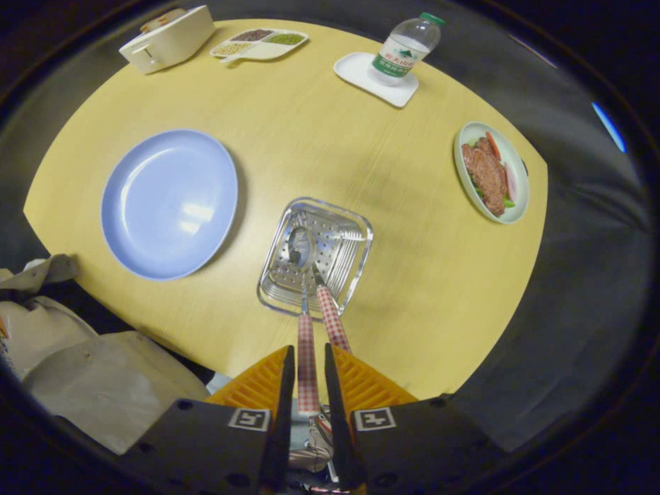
Of the pair the surface at (338, 110) and the surface at (494, 248), the one farther out is the surface at (494, 248).
The camera is separated from the surface at (232, 342) by 29.2 cm.
distance from the surface at (338, 110) to the surface at (494, 248) is roughly 35.7 cm
The distance from the camera to the surface at (286, 183) is 28.3 cm.
The surface at (196, 109) and the surface at (286, 183) sit about 21.5 cm from each other.
Seen from the camera, the surface at (196, 109) lies at a depth of 24.8 cm.
